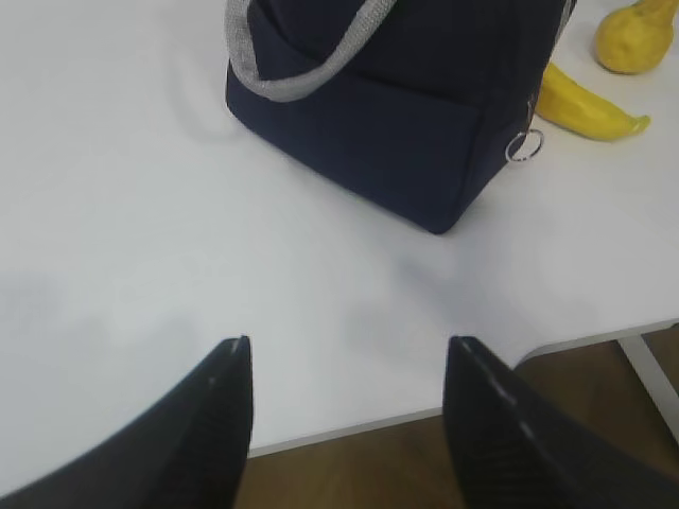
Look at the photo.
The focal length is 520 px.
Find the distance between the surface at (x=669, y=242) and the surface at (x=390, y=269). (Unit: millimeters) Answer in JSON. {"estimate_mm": 210}
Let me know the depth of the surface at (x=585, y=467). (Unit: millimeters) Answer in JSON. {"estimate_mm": 71}
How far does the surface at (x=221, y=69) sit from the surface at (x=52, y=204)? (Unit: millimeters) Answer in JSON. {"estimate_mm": 191}
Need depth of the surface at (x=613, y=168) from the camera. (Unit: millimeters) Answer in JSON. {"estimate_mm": 427}
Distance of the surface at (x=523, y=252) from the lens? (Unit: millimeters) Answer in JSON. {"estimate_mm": 363}
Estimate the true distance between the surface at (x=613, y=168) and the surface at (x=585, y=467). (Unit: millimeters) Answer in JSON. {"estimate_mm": 413}
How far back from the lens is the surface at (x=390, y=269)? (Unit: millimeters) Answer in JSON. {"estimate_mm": 343}
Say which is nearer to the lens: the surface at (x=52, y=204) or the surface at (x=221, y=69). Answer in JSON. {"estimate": "surface at (x=52, y=204)"}
